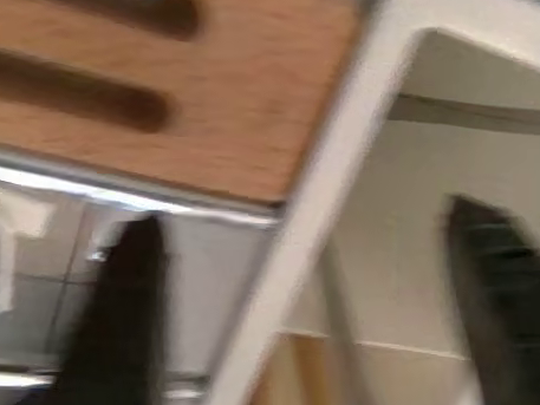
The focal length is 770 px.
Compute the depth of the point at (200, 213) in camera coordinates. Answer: 145 mm.
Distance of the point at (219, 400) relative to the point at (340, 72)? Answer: 73 mm.
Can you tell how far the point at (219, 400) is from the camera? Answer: 164 mm.
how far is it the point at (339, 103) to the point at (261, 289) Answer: 40 mm.
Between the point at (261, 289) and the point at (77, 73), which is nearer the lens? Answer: The point at (77, 73).
